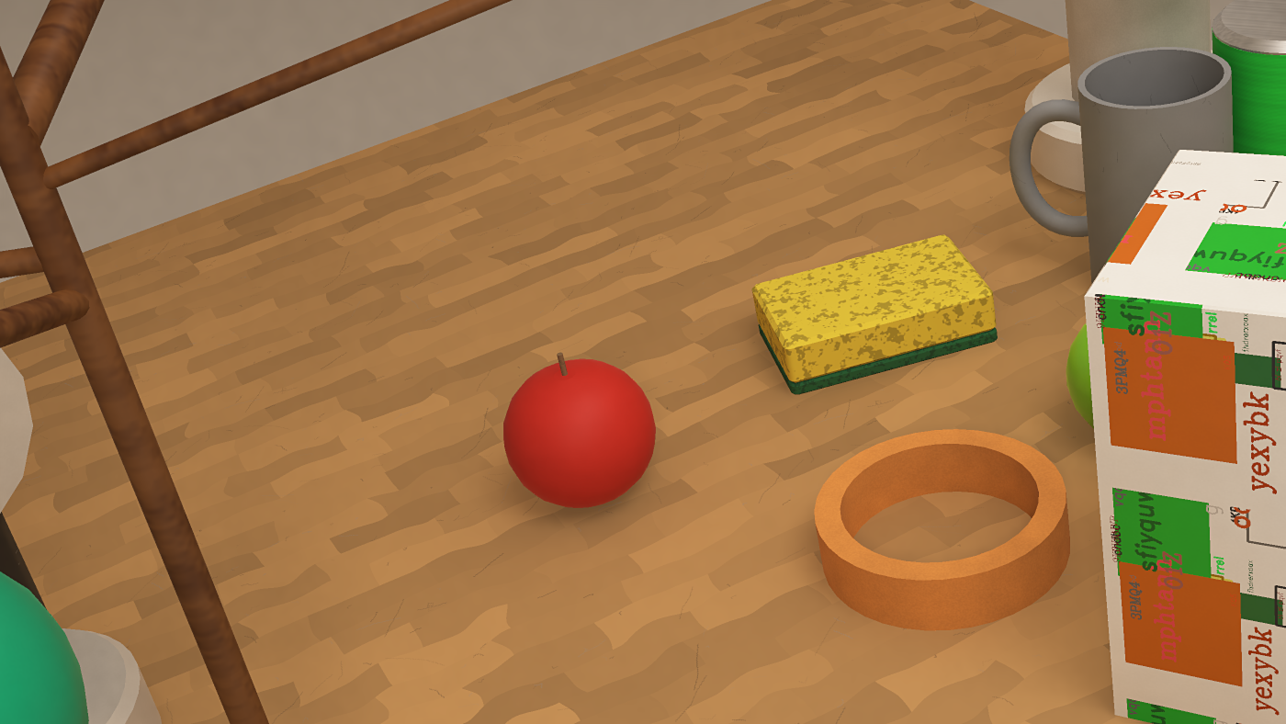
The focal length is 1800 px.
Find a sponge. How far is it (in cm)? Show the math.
Position in the image: (874, 313)
Edge pixels: (765, 342), (986, 283)
Size in the image = sqrt((986 - 765)**2 + (342 - 283)**2) = 229 px
Actual size ~ 10.4 cm
Depth = focal length * actual size / size in the image = 1800 * 10.4 / 229 = 81.7 cm
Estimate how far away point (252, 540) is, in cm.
80.3
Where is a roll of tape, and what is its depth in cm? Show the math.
Position in the image: (953, 582)
Edge pixels: (818, 540), (1067, 519)
Size in the image = sqrt((1067 - 818)**2 + (540 - 519)**2) = 250 px
Actual size ~ 9.3 cm
Depth = focal length * actual size / size in the image = 1800 * 9.3 / 250 = 67.0 cm
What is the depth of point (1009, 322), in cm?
83.8
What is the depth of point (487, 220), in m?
1.038
